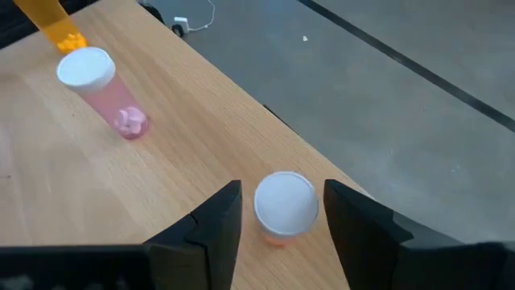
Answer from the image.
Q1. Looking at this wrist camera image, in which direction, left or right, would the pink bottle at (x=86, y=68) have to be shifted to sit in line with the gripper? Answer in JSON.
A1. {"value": "right"}

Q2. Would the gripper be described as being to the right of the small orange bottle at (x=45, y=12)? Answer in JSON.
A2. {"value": true}

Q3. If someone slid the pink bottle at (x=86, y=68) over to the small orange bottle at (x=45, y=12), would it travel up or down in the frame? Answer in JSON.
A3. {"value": "up"}

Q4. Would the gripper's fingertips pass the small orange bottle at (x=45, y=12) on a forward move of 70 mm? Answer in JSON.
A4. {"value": false}

